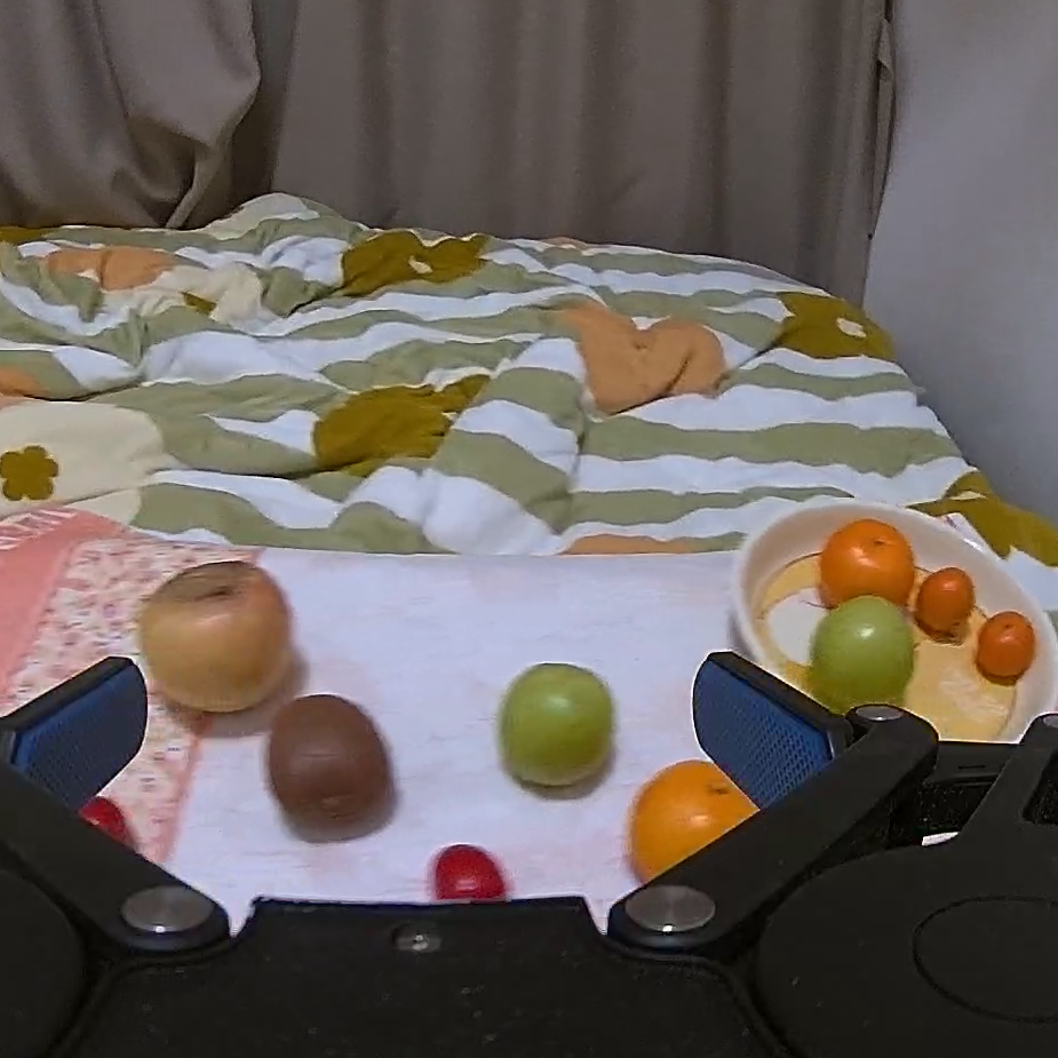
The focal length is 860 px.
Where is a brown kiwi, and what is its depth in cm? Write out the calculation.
Position in the image: (329, 769)
Edge pixels: (267, 777), (389, 757)
Size in pixels = √((389 − 267)² + (777 − 757)²) = 124 px
Real size ≈ 5.0 cm
Distance from the camera = focal length × real size ÷ size in pixels = 860 × 5.0 ÷ 124 = 34.7 cm
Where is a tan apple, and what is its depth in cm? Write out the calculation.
Position in the image: (217, 636)
Edge pixels: (142, 652), (293, 627)
Size in pixels = √((293 − 142)² + (652 − 627)²) = 153 px
Real size ≈ 7.0 cm
Distance from the camera = focal length × real size ÷ size in pixels = 860 × 7.0 ÷ 153 = 39.3 cm
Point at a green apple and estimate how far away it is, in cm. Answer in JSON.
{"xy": [864, 653], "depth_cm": 36.3}
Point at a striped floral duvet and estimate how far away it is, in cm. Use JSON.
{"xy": [304, 383], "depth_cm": 96.8}
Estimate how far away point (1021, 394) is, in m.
0.951
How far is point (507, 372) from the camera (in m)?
0.946
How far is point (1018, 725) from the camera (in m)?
0.345
